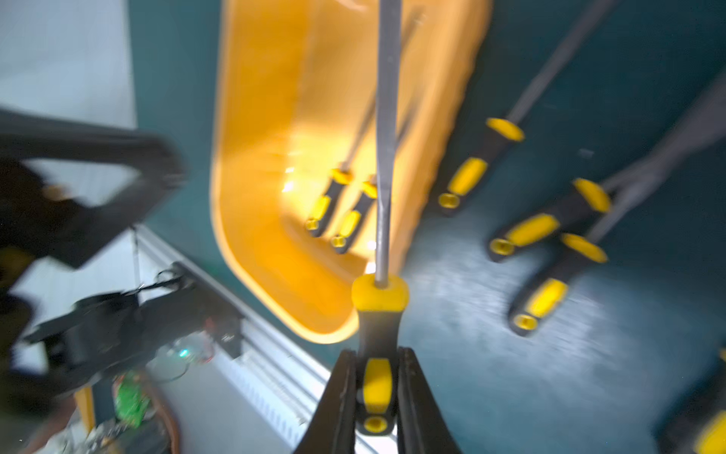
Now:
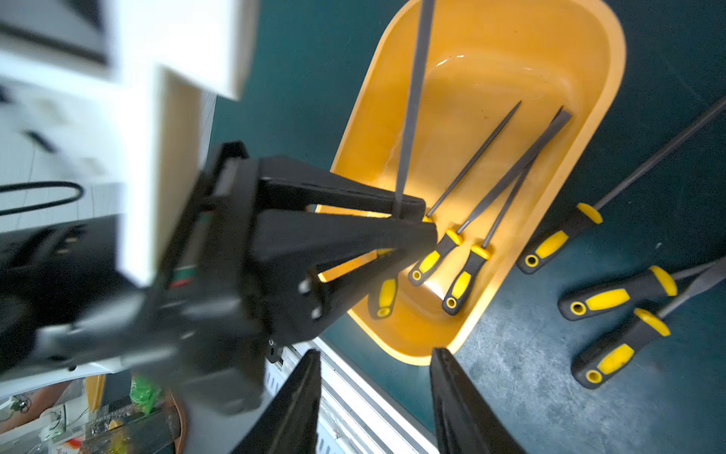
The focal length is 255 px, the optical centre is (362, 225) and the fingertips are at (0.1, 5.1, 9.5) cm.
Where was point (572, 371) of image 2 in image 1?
[508, 319]
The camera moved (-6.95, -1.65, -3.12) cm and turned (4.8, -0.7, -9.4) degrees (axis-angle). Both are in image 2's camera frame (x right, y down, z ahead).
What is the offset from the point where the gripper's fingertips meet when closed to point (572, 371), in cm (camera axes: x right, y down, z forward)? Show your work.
Same point in image 1: (508, 319)
Lens distortion: small
Without the rotation = (508, 319) rotated by (-4.8, 0.7, 9.4) degrees = (498, 369)
Shift in x = 498 − 572 = -74 px
Pixels from centre = 498 − 362 = 136 px
Depth = (focal length × move right − pixels from centre × move ahead) / shift = (255 × (-6.95) − 136 × (-3.12)) / (-74) = (-1772.25 − (-424.32)) / (-74) = -1347.93 / (-74) = 18.2 cm
Right of the camera ≈ 15.0 cm
Down from the camera ≈ 9.8 cm
Offset = (right, down, depth) − fingertips = (15.0, 9.8, 18.2) − (0.1, 5.1, 9.5) = (14.9, 4.7, 8.7) cm
Between the fingers? no
